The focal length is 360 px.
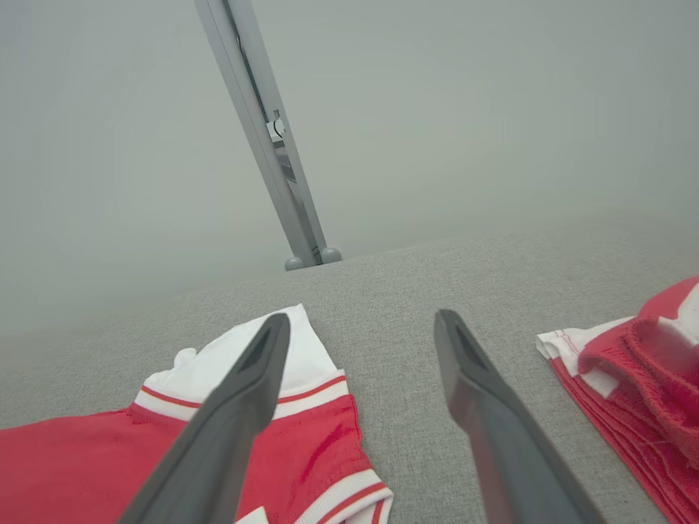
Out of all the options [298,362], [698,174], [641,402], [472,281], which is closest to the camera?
[641,402]

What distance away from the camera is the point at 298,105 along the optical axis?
0.601 meters

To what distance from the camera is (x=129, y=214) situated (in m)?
0.691

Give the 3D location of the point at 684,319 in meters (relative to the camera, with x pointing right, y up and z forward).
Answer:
(0.183, -0.031, 0.185)

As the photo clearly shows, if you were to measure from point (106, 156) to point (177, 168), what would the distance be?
12.0 cm

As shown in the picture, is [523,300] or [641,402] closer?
[641,402]

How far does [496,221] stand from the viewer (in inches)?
27.06

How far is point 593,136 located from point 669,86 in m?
0.128

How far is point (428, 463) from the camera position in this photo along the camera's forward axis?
7.49 inches

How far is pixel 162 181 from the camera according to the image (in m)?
0.660

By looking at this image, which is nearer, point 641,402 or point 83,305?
point 641,402

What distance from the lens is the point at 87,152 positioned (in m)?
0.636

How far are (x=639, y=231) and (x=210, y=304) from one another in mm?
451

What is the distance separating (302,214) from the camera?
70.3cm

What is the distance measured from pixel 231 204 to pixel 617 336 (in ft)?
2.061

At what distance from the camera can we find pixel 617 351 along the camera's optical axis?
184 mm

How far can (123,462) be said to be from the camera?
0.229 meters

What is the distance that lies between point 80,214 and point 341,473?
745 millimetres

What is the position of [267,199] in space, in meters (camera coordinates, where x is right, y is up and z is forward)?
(-0.151, 0.114, 0.676)

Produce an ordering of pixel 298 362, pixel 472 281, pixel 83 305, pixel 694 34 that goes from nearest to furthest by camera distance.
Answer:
pixel 298 362
pixel 472 281
pixel 694 34
pixel 83 305

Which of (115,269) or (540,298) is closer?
(540,298)

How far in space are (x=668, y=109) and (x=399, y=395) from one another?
69.5cm

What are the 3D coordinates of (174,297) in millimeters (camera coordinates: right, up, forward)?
(-217, -44, 448)
